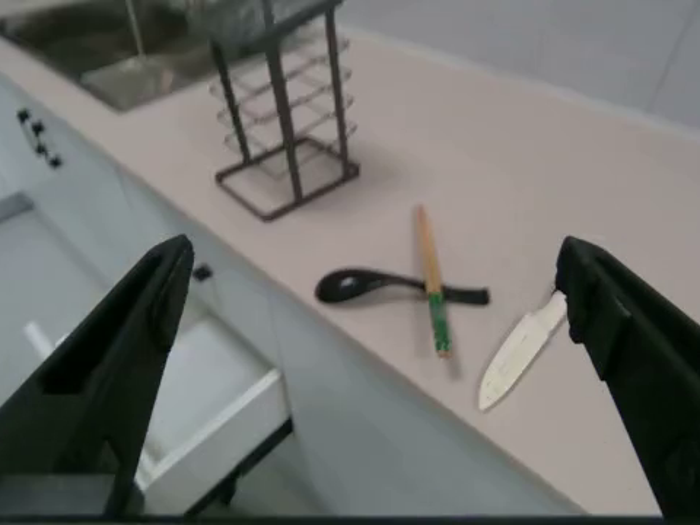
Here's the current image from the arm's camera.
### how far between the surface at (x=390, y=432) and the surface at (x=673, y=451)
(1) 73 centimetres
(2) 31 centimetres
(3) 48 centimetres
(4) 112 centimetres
(3)

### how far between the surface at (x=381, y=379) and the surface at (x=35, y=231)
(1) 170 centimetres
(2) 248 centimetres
(1)

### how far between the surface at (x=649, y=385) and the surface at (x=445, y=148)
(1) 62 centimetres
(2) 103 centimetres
(1)

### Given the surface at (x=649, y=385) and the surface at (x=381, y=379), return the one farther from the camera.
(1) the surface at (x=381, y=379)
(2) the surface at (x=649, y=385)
(1)

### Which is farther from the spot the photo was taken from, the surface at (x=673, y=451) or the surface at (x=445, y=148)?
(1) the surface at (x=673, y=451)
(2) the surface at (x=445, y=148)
(2)

